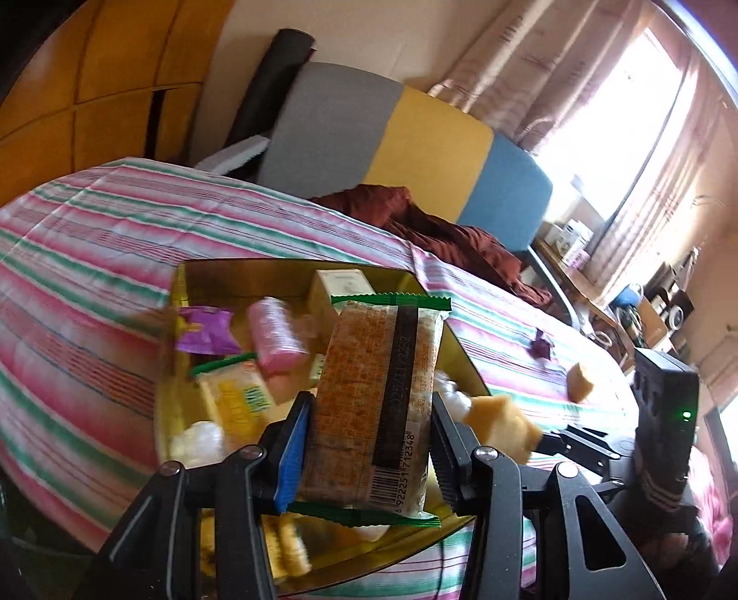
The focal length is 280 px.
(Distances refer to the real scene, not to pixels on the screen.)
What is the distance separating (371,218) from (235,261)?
40.2 centimetres

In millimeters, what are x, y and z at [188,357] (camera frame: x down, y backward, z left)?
(30, -218, 161)

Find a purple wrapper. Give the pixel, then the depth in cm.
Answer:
(540, 344), 46.1 cm

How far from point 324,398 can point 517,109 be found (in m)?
1.32

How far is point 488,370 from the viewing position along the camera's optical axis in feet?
1.20

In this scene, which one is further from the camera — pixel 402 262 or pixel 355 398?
pixel 402 262

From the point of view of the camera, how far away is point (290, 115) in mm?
758

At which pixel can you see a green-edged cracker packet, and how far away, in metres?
(378,392), 0.107 metres

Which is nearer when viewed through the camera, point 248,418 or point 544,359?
point 248,418

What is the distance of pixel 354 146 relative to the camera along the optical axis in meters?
0.83

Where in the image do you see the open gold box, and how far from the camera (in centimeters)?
(276,267), 28.1 centimeters

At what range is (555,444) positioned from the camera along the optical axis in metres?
0.18

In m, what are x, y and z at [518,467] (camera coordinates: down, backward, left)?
(0.044, -0.070, -0.046)

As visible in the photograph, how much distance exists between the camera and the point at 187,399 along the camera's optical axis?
0.636ft

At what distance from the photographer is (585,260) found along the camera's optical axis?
1.29 meters

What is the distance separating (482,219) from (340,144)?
0.60 m

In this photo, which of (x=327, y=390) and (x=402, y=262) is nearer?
(x=327, y=390)

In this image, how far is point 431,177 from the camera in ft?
2.94

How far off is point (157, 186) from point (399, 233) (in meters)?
0.52

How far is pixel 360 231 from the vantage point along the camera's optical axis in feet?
1.61
